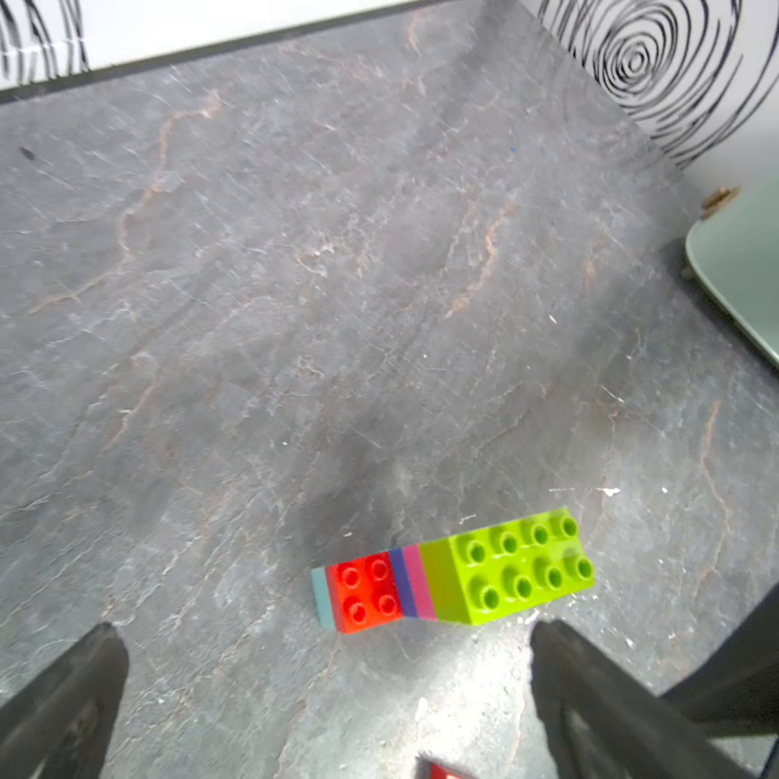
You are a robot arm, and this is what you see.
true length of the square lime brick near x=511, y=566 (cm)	7
